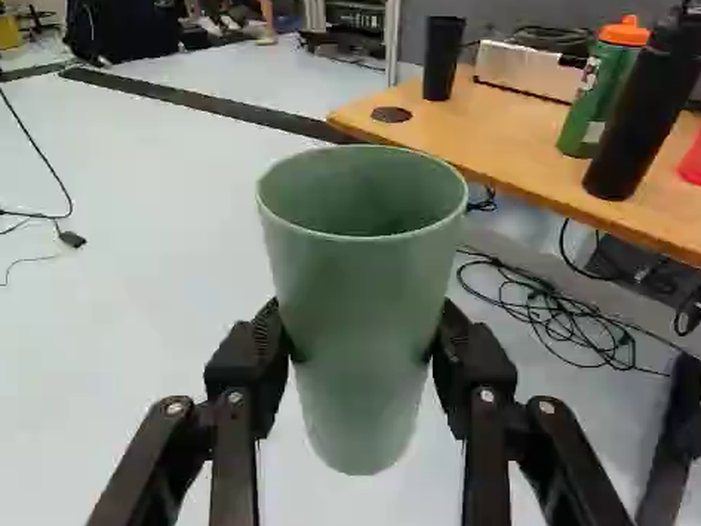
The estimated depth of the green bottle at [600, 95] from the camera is 0.54 metres.
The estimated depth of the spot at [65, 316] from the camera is 1.23 metres.
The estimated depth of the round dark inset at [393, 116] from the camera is 0.76 metres.
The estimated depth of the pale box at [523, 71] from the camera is 0.83 metres.
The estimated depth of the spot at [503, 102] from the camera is 0.82 metres.
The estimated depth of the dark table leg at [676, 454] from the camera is 0.86 metres.
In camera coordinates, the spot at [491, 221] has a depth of 1.59 metres.
